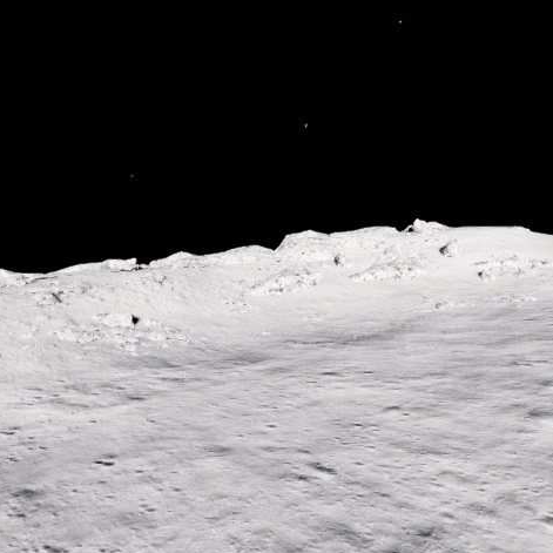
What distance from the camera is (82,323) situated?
3292 cm

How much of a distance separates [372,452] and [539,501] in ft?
16.6

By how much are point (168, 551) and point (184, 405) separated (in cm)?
979

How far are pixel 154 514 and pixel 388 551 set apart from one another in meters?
6.59

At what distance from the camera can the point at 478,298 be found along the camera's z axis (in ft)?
151

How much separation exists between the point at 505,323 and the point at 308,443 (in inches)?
1110

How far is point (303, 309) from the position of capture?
44.7 meters

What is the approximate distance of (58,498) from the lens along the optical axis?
11.4 meters

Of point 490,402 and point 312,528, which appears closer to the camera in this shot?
point 312,528

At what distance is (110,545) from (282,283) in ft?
135

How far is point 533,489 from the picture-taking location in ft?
39.0

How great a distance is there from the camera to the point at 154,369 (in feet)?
84.1

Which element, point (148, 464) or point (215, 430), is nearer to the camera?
point (148, 464)

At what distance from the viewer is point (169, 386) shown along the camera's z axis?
21918mm

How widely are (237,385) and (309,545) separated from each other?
12442 mm

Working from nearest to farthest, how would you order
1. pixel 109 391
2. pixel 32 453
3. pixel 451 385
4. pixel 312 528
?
pixel 312 528 < pixel 32 453 < pixel 451 385 < pixel 109 391

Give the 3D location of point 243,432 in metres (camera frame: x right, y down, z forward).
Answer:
(-1.43, 6.73, 15.70)

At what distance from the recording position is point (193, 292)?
4572 centimetres

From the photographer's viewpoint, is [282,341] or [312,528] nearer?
[312,528]

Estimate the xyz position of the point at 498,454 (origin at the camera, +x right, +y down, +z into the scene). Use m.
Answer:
(8.08, 6.57, 13.77)

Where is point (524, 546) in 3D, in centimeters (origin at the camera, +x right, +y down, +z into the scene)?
(643, 706, 971)

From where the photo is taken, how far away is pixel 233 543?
9.59 metres

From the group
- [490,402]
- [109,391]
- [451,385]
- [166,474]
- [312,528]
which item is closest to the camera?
[312,528]
